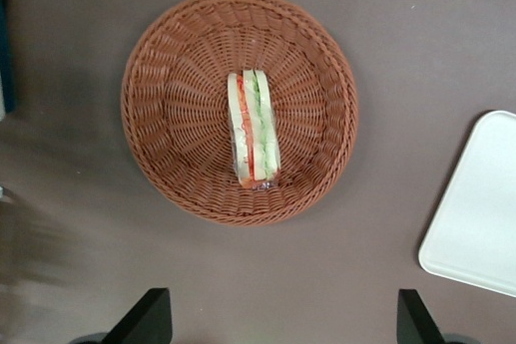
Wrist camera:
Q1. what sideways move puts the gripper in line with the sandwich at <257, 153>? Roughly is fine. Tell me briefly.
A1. Roughly 5 cm to the left.

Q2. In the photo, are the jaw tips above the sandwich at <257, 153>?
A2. No.

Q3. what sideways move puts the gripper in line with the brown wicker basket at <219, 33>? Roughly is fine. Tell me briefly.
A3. Roughly 11 cm to the left.

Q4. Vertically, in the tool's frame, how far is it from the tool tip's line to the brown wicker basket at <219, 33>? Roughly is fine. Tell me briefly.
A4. Shift 17 cm up to line up.

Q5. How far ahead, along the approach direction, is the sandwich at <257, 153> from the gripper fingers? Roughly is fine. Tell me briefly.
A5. 28 cm.

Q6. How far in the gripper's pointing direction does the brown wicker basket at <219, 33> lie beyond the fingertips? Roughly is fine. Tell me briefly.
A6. Approx. 36 cm.

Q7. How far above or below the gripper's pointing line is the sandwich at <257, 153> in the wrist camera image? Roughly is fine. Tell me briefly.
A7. Offset is 3 cm up.

